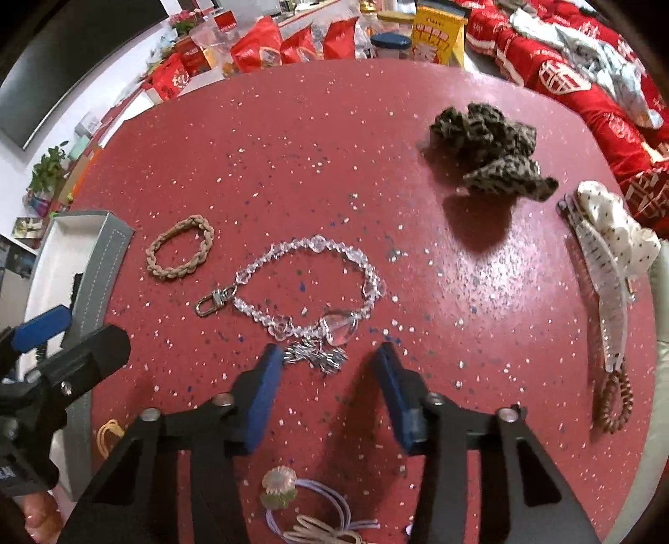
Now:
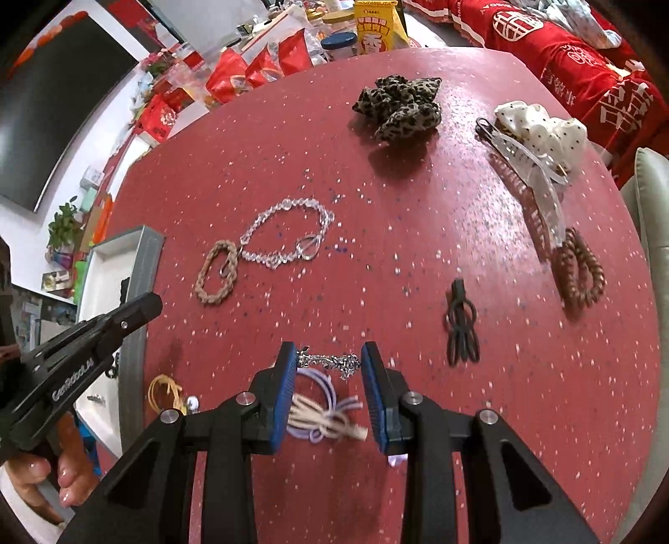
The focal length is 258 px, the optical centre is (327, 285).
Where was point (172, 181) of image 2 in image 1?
[160, 154]
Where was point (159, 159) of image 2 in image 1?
[154, 121]
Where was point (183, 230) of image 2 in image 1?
[158, 230]
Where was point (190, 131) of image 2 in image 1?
[198, 97]
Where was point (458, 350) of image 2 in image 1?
hidden
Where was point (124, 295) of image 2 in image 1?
[76, 295]
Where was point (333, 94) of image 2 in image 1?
[397, 98]
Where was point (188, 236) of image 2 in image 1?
[164, 242]
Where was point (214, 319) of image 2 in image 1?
[187, 383]
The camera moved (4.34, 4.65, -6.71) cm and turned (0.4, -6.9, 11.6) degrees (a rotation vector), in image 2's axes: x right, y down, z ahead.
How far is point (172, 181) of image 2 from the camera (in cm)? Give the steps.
Same point in image 1: (160, 154)
Lens distortion: too large to triangulate
Estimated depth ≈ 30.5 cm
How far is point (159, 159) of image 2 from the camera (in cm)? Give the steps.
Same point in image 1: (154, 121)
Lens distortion: too large to triangulate
Estimated depth ≈ 35.2 cm
